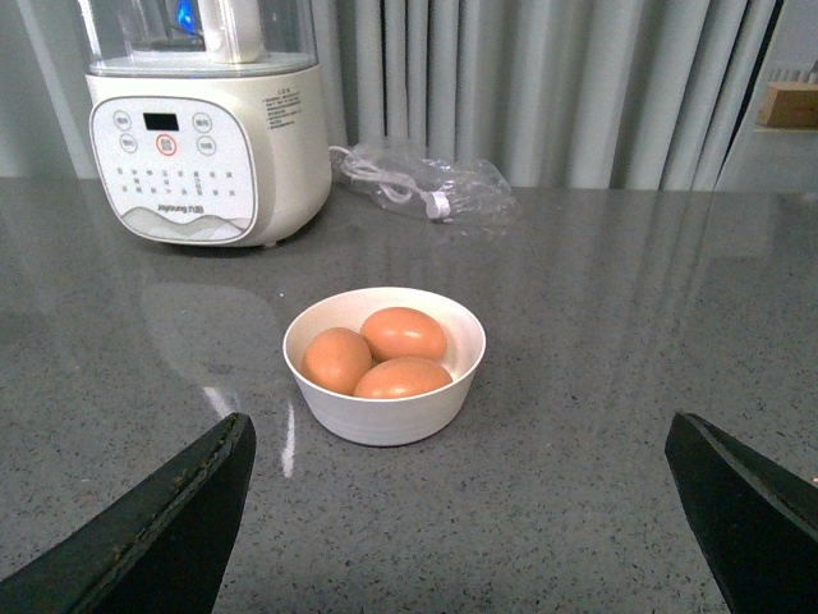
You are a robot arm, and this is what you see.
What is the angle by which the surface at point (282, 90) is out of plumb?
Around 4 deg.
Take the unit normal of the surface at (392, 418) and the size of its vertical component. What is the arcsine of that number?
Around 15 deg.
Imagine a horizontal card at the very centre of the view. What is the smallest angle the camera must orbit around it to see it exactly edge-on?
Around 30 deg.
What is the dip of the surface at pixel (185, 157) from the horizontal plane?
Around 88 deg.
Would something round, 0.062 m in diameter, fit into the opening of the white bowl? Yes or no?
Yes.
